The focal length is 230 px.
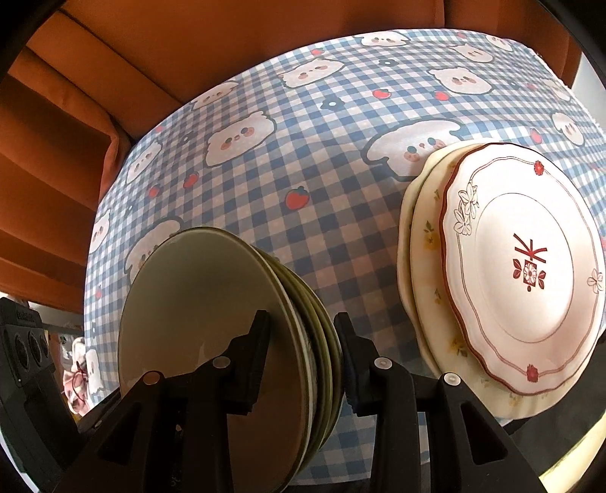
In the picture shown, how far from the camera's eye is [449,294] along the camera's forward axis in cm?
10.3

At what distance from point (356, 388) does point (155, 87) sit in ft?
1.675

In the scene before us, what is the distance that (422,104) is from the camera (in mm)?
200

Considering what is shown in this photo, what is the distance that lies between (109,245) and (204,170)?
0.222m

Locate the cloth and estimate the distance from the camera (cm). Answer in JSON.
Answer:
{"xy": [303, 159], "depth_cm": 21.7}

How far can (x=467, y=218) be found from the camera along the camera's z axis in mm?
116

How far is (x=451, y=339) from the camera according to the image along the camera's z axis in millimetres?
102

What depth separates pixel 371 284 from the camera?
0.166m

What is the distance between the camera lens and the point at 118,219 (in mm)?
303

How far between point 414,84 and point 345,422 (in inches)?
14.74

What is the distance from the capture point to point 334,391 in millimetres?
86

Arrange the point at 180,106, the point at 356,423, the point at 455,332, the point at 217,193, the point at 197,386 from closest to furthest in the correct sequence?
the point at 197,386 < the point at 455,332 < the point at 356,423 < the point at 217,193 < the point at 180,106

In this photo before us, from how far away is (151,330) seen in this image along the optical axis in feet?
0.391

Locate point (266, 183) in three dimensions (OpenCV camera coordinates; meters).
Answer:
(-0.034, -0.076, 0.221)

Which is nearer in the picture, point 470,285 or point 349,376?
point 349,376

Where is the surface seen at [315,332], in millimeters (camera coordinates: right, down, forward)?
(6, 29, 91)

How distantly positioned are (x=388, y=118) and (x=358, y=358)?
23.8cm

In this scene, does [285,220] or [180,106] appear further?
[180,106]
